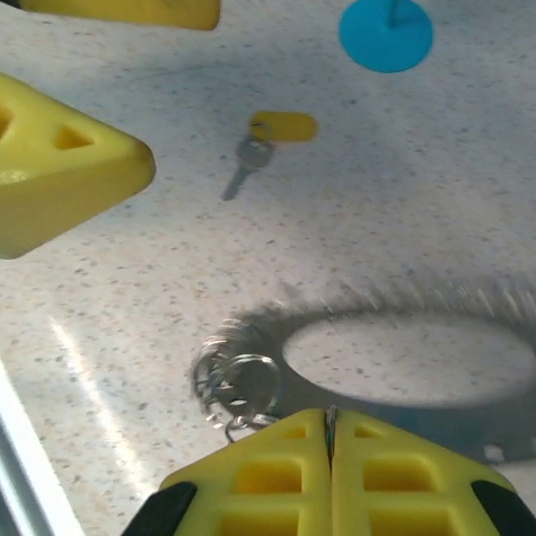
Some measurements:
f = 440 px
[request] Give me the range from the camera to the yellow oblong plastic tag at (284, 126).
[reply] The yellow oblong plastic tag at (284, 126) has a depth from the camera of 322 millimeters.
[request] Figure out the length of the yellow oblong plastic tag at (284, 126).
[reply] The real-world length of the yellow oblong plastic tag at (284, 126) comes to approximately 48 millimeters.
